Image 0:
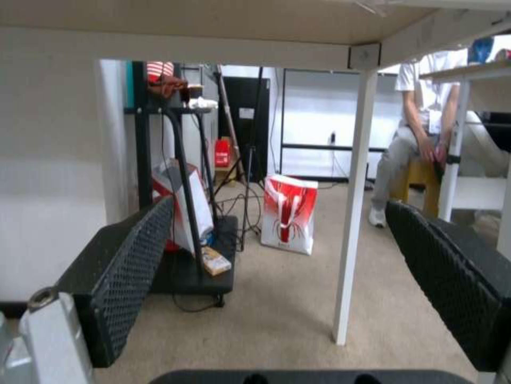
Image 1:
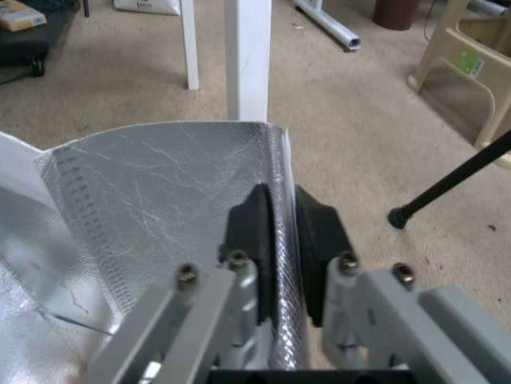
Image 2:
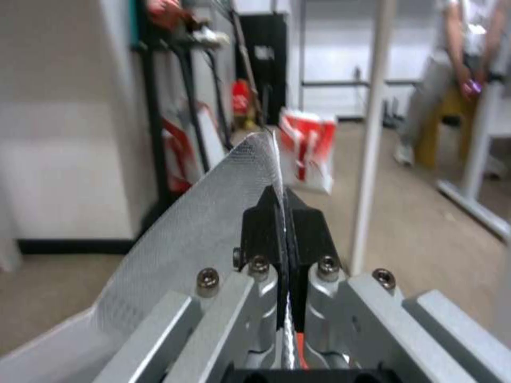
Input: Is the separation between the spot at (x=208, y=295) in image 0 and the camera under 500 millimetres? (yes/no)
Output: no
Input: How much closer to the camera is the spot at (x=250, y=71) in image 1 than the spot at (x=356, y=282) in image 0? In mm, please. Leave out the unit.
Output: 1002
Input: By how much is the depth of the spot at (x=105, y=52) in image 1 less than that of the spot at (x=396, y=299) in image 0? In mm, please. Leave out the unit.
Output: 232
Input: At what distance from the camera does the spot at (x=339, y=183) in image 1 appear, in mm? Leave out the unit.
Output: 554
